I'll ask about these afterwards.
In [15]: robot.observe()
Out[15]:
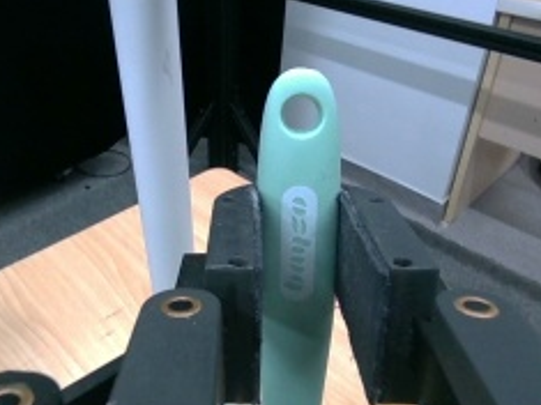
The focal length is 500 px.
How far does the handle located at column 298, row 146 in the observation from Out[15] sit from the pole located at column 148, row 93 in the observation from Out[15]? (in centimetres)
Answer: Estimated: 7.1cm.
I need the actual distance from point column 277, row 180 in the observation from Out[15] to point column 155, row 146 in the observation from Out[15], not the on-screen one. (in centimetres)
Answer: About 7.2cm apart.
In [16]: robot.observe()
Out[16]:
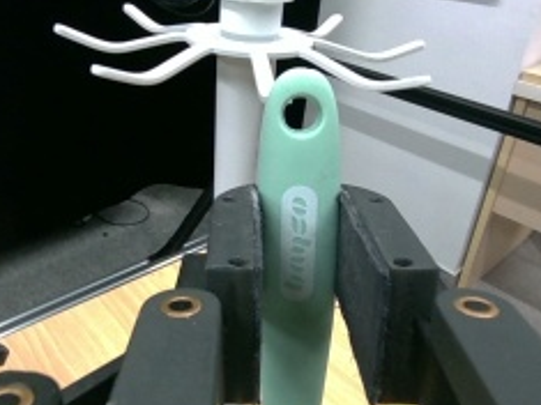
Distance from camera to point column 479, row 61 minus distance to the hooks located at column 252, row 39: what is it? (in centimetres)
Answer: It's 122.1cm farther away.
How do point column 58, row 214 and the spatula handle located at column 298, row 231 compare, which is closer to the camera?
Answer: Looks like the spatula handle located at column 298, row 231.
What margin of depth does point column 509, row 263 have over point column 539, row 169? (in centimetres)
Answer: Depth difference is 46.4cm.
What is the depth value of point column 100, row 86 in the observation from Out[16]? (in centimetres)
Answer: Roughly 152.7cm from the viewpoint.
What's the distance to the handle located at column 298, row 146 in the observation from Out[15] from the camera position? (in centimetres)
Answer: Maybe 9.7cm.
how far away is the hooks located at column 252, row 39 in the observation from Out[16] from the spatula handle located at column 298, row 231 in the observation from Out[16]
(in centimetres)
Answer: I get 7.6cm.
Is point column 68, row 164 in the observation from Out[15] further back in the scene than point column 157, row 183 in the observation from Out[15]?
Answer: yes
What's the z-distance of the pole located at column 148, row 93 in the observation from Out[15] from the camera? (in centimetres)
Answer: About 14.9cm.
